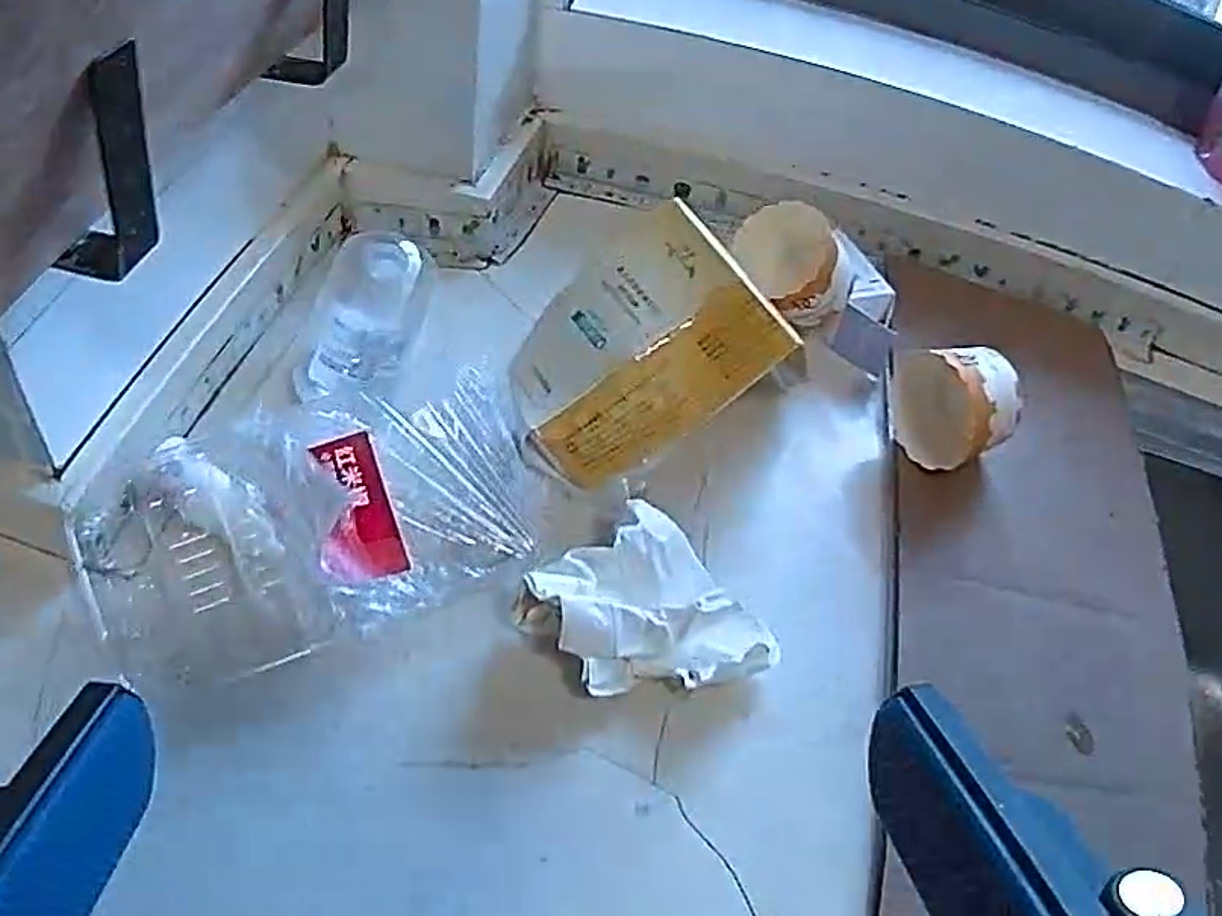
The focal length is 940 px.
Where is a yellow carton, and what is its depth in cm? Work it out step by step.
Pixel: (657, 370)
Edges: (522, 434), (735, 261)
Size in pixels = sqrt((735 - 522)^2 + (434 - 261)^2) = 274 px
Real size ≈ 11.8 cm
Distance = focal length * real size / size in pixels = 940 * 11.8 / 274 = 40.5 cm
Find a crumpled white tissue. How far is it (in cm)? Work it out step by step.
Pixel: (645, 612)
Edges: (579, 547), (701, 687)
Size in pixels = sqrt((701 - 579)^2 + (687 - 547)^2) = 186 px
Real size ≈ 7.3 cm
Distance = focal length * real size / size in pixels = 940 * 7.3 / 186 = 36.9 cm
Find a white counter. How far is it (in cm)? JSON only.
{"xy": [445, 869], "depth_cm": 29.7}
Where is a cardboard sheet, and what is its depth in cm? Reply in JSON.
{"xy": [1036, 612], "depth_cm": 36.5}
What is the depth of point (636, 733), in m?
0.335
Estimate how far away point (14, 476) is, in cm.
35.2
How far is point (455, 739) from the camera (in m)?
0.331
